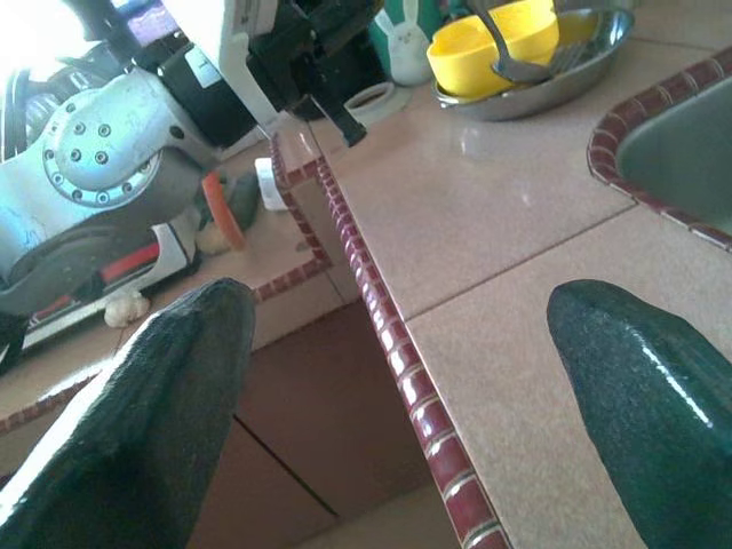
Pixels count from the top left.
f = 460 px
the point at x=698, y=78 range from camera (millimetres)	305
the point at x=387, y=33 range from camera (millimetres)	479
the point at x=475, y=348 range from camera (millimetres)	209
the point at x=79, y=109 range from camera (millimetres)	192
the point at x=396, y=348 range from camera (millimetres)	233
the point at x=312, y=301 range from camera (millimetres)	543
